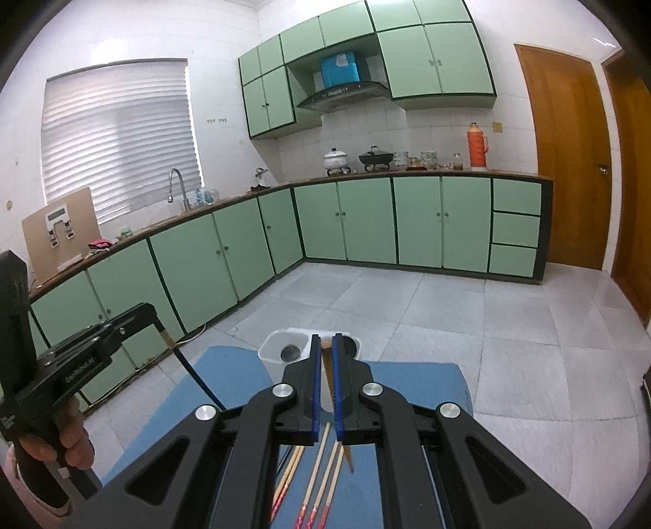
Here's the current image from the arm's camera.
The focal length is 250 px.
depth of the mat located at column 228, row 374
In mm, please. 488mm
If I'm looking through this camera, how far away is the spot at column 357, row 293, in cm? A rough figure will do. 175cm
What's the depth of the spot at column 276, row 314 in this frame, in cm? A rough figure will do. 167cm
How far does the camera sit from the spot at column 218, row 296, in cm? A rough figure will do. 164cm
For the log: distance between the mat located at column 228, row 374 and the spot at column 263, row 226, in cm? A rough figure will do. 160cm
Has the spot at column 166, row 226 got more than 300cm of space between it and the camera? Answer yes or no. No
